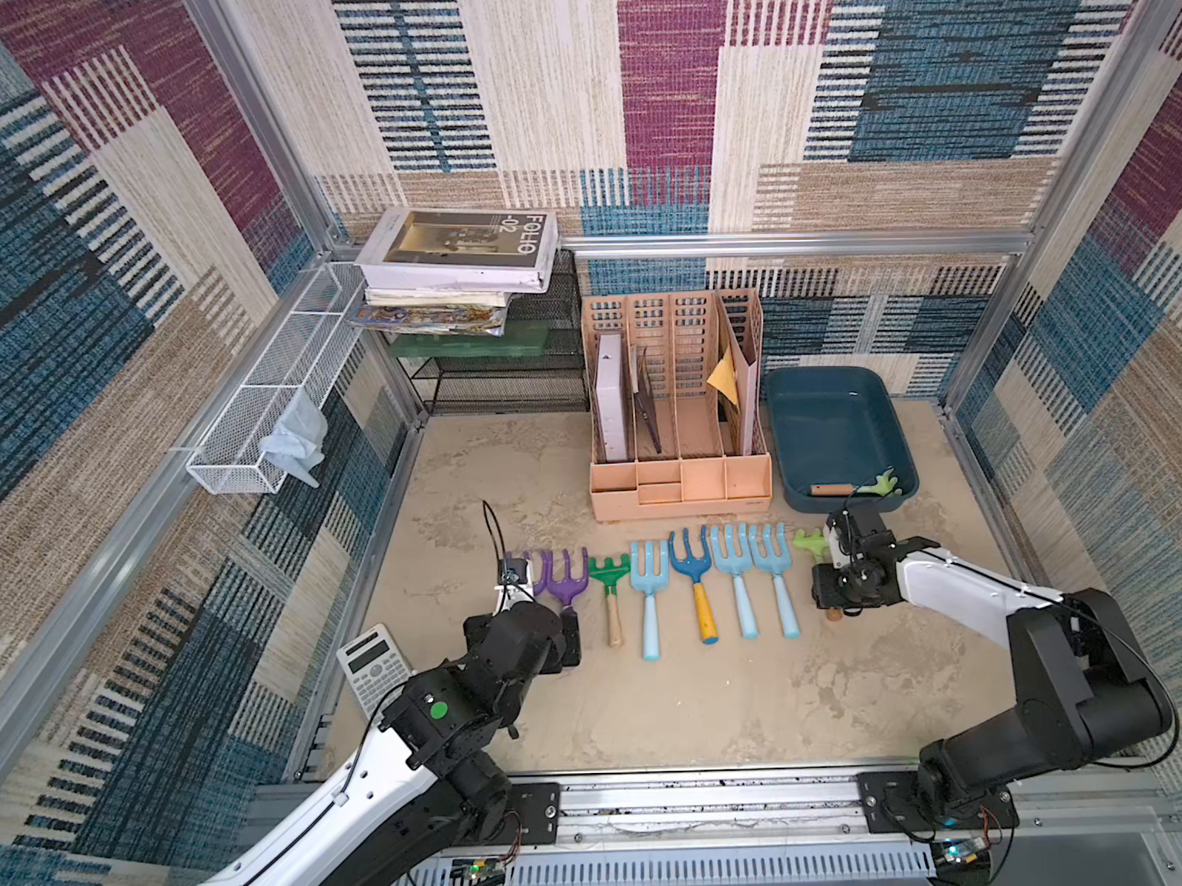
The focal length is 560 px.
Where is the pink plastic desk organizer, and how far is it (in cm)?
(664, 389), 122.3 cm
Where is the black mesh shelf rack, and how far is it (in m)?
(538, 356), 0.968 m
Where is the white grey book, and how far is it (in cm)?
(611, 380), 98.4 cm
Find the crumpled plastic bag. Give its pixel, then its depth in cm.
(294, 445), 67.2 cm
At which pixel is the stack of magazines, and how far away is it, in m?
(431, 311), 0.839 m
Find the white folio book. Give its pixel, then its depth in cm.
(465, 250), 84.9 cm
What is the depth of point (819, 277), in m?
1.047
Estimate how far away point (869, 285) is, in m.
1.064
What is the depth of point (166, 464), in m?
0.633
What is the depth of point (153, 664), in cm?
62.8
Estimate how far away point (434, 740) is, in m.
0.499
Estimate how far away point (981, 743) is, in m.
0.591
